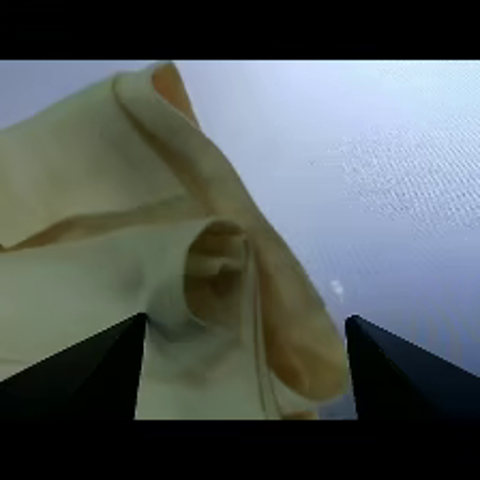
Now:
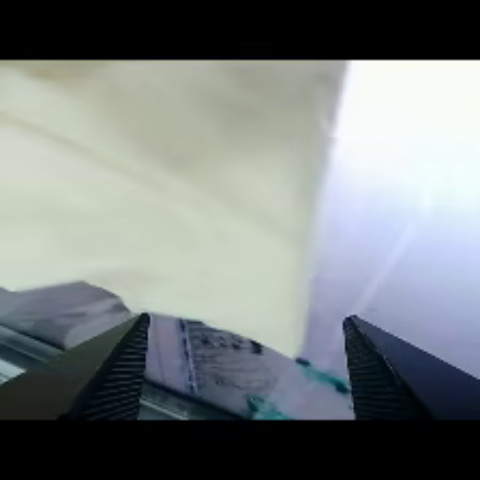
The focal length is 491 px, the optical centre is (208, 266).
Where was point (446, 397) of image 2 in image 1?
on the gripper
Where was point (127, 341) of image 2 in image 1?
on the gripper
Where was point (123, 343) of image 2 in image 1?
on the gripper
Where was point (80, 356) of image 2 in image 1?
on the gripper
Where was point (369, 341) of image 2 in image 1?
on the gripper
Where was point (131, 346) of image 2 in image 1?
on the gripper
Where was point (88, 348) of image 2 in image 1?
on the gripper
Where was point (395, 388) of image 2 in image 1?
on the gripper
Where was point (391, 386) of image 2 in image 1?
on the gripper
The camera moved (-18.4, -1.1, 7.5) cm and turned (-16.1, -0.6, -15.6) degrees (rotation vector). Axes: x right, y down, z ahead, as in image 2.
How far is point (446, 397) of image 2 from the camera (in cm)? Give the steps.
Match in image 1: it moves with the camera, so can't triangulate
Depth ≈ 11.3 cm
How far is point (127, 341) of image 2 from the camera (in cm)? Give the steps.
Match in image 1: it moves with the camera, so can't triangulate
Depth ≈ 15.0 cm
